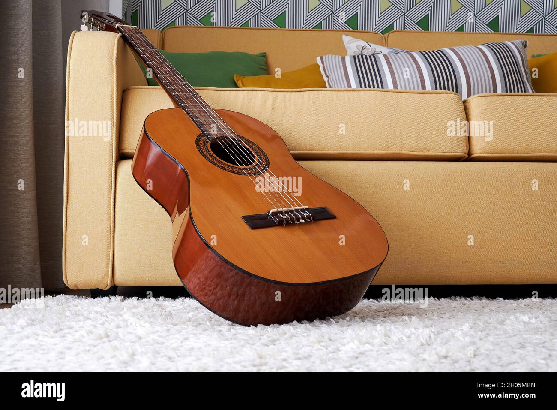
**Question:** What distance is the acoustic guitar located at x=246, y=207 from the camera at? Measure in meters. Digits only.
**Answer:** 1.053

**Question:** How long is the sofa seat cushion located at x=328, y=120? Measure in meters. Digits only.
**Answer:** 0.787

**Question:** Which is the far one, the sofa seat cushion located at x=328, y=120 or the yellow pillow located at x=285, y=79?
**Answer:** yellow pillow

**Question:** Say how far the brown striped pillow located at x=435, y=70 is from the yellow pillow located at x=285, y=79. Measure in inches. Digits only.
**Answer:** 18.9

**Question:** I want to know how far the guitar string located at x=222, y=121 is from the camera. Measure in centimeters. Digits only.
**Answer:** 122.8

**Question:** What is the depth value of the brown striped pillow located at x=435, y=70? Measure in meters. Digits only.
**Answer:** 1.657

